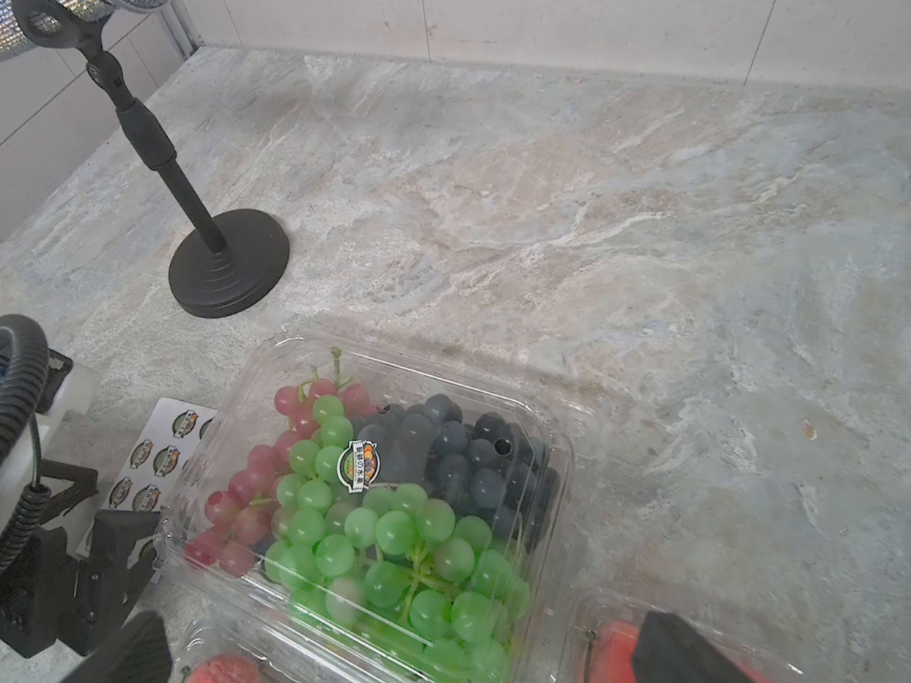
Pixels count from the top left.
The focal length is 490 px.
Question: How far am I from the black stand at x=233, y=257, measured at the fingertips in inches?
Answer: Approximately 15.9 in

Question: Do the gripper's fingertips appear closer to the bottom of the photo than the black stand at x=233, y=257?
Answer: Yes

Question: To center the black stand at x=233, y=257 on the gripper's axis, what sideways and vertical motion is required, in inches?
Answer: Left by 6.1 in; down by 1.5 in

